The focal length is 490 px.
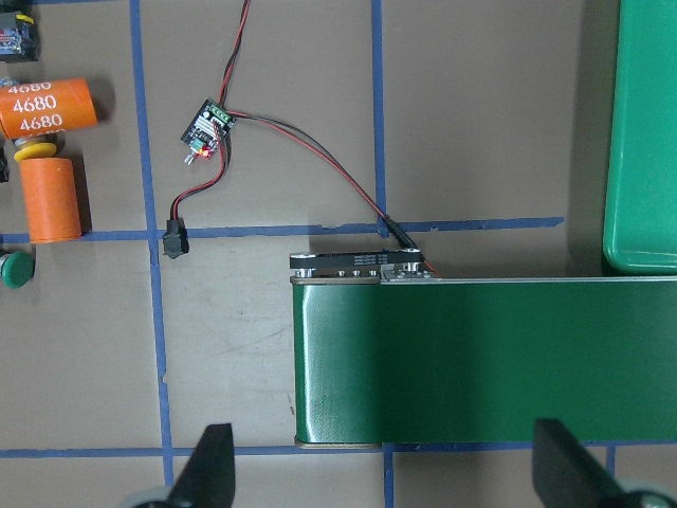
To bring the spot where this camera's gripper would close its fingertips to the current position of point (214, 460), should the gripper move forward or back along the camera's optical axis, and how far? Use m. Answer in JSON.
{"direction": "back", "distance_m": 0.035}

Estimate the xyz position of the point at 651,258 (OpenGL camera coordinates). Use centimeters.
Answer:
(31.1, -0.3, -49.2)

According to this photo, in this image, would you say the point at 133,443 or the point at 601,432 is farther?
the point at 133,443

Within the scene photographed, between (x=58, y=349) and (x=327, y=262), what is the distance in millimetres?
316

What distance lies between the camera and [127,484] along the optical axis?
1.770 ft

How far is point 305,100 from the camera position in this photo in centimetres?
49.1

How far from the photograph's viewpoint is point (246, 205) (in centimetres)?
50.4

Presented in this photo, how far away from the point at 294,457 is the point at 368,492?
0.09 meters

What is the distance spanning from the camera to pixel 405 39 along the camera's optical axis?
484 mm

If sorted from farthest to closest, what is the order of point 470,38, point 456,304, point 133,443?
1. point 133,443
2. point 470,38
3. point 456,304

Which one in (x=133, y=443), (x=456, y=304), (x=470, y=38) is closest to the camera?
(x=456, y=304)

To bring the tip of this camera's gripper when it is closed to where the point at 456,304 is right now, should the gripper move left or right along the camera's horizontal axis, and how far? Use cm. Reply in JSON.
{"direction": "right", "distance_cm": 9.0}

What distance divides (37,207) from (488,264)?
0.45 meters

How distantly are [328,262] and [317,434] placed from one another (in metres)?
0.16

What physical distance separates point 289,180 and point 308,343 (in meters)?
0.17

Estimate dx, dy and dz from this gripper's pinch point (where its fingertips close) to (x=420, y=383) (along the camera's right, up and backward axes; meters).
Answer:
(0.059, -0.058, -0.284)

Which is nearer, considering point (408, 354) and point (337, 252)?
point (408, 354)

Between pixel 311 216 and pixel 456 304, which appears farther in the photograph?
pixel 311 216

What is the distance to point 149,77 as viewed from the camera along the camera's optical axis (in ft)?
1.61

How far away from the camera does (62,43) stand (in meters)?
0.49

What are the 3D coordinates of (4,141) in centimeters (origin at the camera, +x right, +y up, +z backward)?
(-35.0, 11.9, -50.8)

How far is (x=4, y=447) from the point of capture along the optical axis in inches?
21.15

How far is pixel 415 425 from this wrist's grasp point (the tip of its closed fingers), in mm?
309

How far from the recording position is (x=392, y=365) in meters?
0.44

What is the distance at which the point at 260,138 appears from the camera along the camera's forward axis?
1.628ft

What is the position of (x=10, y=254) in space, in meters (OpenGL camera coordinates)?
(-0.334, 0.001, -0.494)

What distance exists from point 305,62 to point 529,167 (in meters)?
0.25
